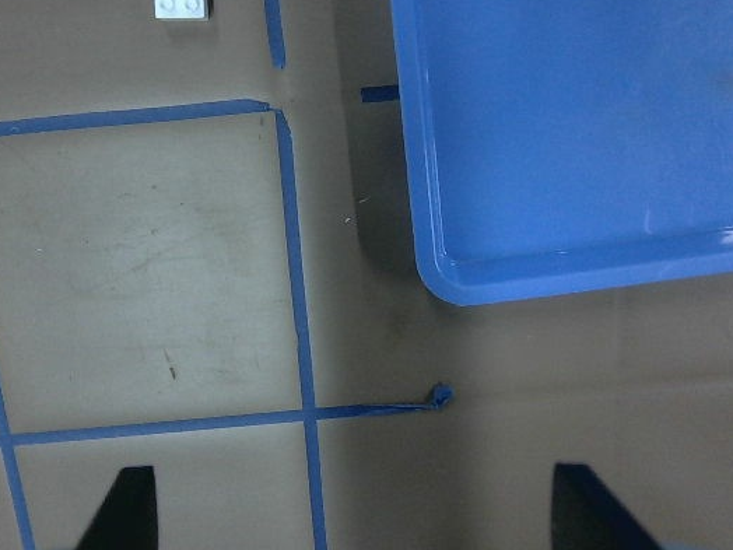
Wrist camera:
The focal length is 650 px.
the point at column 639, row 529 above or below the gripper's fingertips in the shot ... Below.
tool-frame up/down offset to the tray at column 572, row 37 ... 16.2 cm up.
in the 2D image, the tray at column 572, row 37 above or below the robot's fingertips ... Above.
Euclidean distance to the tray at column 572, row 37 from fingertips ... 38.3 cm.
